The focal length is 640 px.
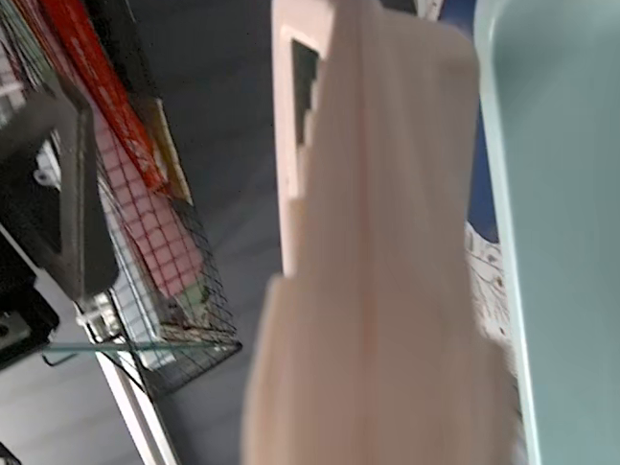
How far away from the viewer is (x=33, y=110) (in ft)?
0.792

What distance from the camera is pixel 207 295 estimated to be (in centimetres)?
55.1

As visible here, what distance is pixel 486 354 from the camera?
0.218ft

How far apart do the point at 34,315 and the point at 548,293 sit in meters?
0.200

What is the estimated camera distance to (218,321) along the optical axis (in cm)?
56.2

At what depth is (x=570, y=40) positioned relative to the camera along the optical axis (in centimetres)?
20.5

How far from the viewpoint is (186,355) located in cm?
54.8

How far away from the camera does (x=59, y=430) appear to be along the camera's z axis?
2.298ft

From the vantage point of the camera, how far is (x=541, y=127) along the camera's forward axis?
21.5 centimetres

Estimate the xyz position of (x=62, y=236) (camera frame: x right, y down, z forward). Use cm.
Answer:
(-9.1, 0.3, 25.6)

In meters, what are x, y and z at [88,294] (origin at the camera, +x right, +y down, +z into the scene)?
(-0.083, 0.024, 0.257)

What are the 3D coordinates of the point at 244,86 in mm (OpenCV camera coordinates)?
(-58, -126, 645)

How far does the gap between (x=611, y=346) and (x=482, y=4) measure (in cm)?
13.3

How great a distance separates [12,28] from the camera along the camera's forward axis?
442 mm
